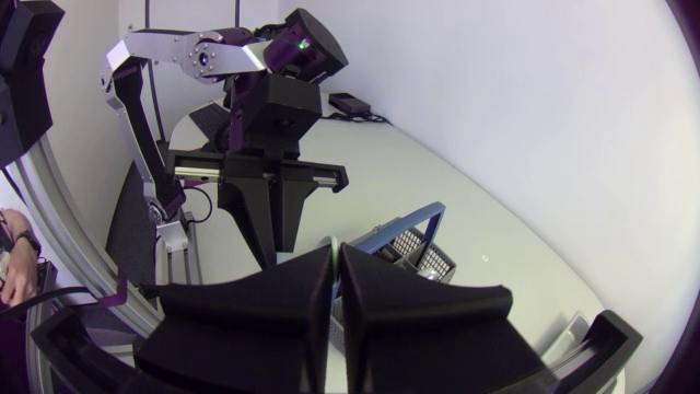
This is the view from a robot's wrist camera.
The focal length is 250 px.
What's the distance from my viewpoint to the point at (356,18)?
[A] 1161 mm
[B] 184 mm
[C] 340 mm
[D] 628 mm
A
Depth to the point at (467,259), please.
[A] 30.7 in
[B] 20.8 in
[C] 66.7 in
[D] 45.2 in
B
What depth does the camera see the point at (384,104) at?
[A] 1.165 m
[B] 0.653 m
A
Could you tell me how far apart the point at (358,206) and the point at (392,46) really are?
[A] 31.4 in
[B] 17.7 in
A
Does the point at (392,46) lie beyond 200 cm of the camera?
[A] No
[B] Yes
A
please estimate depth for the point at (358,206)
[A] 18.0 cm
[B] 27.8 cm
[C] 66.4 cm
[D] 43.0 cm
C
